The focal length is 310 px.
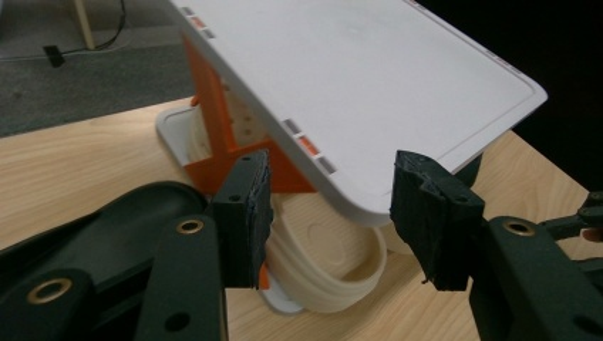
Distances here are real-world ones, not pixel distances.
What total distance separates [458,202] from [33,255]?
26.2 centimetres

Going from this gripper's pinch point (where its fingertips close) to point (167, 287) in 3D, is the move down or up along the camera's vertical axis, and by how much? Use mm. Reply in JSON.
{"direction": "down", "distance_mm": 19}

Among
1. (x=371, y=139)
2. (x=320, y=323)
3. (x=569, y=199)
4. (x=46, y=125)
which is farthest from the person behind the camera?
(x=46, y=125)

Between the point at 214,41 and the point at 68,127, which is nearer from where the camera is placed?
the point at 214,41

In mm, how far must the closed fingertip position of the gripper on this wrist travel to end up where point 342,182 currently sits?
26

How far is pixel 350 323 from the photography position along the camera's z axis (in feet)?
0.88

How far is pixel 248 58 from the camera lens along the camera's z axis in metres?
0.18

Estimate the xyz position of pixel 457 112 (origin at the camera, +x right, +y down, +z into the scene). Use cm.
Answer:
(10.3, -3.8, 20.3)

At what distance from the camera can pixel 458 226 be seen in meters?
0.07

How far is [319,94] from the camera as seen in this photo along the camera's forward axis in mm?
177

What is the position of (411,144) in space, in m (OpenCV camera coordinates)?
(0.061, -0.015, 0.171)

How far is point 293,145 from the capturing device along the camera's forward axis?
0.15 m

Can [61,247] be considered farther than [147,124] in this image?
No

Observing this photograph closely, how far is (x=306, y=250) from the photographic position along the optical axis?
0.834ft

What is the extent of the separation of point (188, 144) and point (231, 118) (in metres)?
0.13

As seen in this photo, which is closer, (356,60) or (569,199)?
(356,60)

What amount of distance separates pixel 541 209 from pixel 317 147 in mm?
446

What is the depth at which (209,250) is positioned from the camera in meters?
0.06

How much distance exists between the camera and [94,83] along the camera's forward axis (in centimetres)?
122.3

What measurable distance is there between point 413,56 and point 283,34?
0.10 meters

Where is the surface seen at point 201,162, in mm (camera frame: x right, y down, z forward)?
(-84, -7, 258)

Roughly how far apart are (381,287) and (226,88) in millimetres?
231

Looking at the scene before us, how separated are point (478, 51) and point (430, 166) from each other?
25.4 cm

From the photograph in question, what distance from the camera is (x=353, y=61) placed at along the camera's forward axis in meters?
0.21

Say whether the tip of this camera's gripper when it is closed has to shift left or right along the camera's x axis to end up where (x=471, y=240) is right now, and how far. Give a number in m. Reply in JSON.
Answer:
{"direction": "right", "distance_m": 0.030}

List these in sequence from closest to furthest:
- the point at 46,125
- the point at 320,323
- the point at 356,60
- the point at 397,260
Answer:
the point at 356,60 < the point at 320,323 < the point at 397,260 < the point at 46,125

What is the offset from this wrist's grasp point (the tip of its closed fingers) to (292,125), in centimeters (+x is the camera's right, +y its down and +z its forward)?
(-1.4, -2.4, 4.0)
